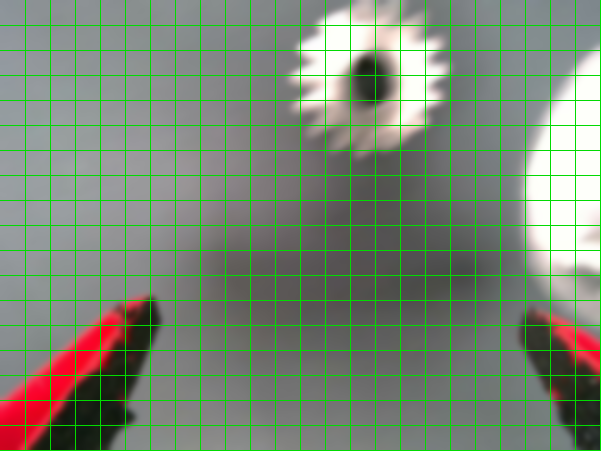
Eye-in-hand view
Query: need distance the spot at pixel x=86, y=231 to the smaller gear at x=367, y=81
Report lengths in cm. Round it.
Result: 12 centimeters.
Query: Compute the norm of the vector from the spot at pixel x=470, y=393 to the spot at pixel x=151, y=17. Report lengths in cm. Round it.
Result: 21 centimeters.
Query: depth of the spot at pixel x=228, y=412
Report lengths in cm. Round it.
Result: 18 centimeters.
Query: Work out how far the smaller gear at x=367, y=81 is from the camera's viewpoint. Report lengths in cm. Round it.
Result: 11 centimeters.
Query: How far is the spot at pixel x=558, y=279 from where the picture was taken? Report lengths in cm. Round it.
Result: 16 centimeters.
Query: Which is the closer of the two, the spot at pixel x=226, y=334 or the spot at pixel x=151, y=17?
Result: The spot at pixel x=151, y=17.
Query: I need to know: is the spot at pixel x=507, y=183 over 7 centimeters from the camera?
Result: Yep.
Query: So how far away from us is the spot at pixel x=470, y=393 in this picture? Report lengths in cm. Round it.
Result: 18 centimeters.
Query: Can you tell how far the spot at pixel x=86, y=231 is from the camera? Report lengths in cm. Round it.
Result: 15 centimeters.
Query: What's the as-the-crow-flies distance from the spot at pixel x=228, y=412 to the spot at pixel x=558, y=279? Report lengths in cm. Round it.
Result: 17 centimeters.
